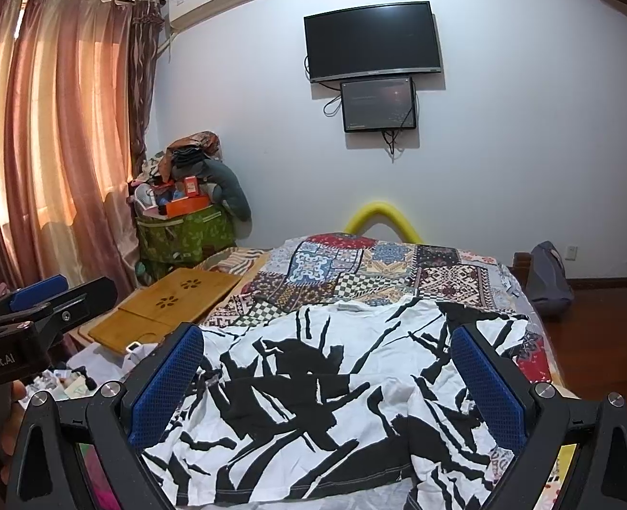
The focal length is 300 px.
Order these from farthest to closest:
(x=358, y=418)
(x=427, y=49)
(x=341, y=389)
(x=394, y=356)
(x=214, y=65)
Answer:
(x=214, y=65) → (x=427, y=49) → (x=394, y=356) → (x=341, y=389) → (x=358, y=418)

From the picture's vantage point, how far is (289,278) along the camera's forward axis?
0.916 m

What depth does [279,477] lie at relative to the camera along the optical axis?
23.6cm

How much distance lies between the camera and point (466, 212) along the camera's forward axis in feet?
4.933

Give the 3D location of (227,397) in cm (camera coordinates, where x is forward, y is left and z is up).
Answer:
(39.0, 12.8, -21.1)

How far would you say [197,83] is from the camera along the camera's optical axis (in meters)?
1.755

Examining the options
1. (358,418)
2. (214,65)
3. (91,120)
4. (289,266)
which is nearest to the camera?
(358,418)

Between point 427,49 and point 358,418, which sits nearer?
point 358,418

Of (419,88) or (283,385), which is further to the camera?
(419,88)

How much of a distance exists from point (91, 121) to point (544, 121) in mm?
2727

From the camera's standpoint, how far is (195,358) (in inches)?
4.17

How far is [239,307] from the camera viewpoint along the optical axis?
2.567 ft

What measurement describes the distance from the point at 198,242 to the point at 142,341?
104.6cm

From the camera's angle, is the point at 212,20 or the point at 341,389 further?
the point at 212,20

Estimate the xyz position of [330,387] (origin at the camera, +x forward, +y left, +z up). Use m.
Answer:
(0.376, -0.022, -0.180)

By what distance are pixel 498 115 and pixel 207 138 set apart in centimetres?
176.2

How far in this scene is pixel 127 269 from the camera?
162.3 centimetres

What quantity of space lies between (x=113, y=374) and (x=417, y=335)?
80.9cm

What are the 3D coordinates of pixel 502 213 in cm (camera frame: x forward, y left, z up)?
(142.7, -106.9, 23.0)

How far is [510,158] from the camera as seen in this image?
1.300m

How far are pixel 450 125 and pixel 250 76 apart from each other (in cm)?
125.7

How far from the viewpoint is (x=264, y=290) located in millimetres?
850

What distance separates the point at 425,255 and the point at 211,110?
1.718m
